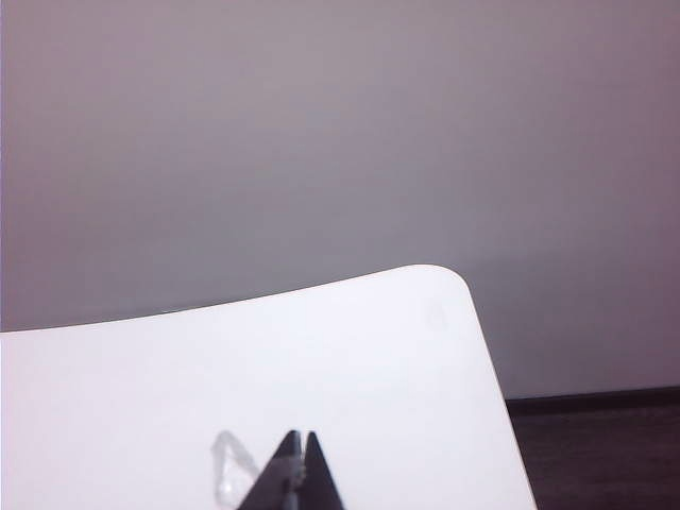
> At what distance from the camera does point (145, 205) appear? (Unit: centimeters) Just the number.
81.0
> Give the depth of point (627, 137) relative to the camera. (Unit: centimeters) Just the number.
73.1
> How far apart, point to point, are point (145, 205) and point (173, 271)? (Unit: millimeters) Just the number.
140
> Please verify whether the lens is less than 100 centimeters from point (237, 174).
yep
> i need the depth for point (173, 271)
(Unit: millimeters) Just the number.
890
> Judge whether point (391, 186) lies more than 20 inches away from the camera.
yep
